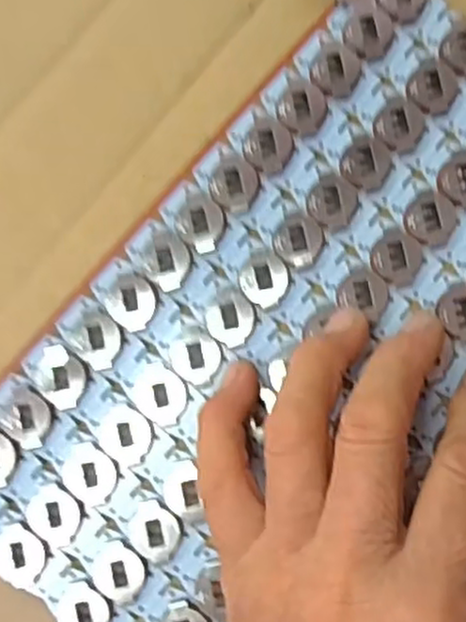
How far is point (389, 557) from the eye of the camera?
0.189 metres

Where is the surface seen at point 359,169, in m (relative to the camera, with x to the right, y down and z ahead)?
(0.045, -0.049, 0.253)

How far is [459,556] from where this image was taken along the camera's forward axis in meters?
0.186

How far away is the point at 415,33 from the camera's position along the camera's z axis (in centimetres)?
25.8

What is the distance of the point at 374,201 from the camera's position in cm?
25.3

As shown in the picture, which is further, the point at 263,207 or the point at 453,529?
the point at 263,207

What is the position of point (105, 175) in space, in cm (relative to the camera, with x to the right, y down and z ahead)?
(-4.5, -4.9, 27.2)

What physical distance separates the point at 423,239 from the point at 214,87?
0.311ft

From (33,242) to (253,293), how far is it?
0.271ft

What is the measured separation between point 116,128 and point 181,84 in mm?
29

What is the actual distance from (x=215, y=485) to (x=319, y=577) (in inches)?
1.81

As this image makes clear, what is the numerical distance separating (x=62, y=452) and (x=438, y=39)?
197 mm

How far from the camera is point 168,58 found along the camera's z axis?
271 mm

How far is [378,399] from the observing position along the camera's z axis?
0.667 ft

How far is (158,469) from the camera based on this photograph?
0.252m

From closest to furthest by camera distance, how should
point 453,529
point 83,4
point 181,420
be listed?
point 453,529, point 181,420, point 83,4

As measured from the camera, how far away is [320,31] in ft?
0.857

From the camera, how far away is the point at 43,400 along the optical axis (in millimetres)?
257

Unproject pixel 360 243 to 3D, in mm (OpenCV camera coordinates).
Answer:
(45, -24, 253)

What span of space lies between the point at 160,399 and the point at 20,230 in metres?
0.081

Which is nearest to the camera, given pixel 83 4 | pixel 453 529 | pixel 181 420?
pixel 453 529

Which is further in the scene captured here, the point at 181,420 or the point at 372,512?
the point at 181,420

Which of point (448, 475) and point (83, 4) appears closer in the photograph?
point (448, 475)
